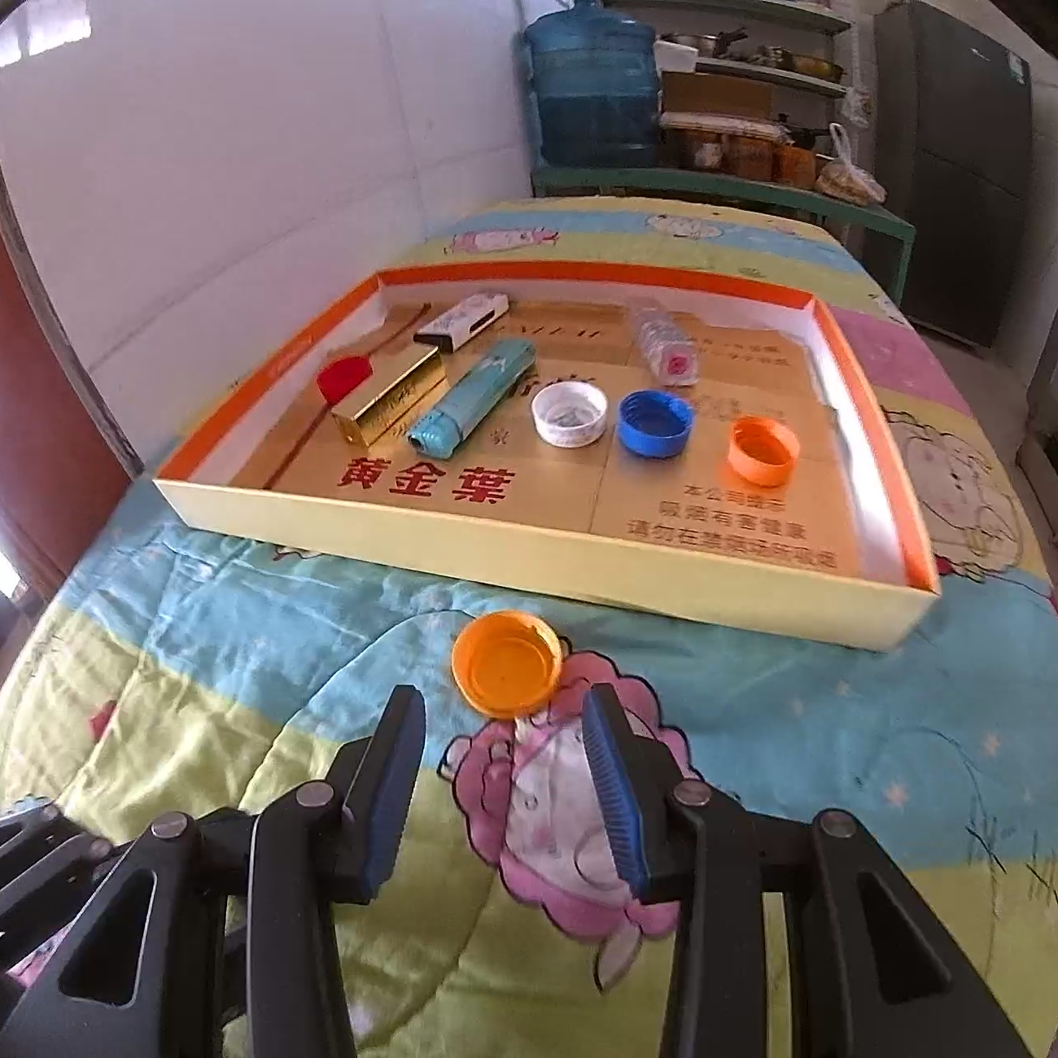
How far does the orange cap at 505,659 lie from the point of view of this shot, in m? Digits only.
0.141

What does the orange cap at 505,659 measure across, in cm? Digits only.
3.1

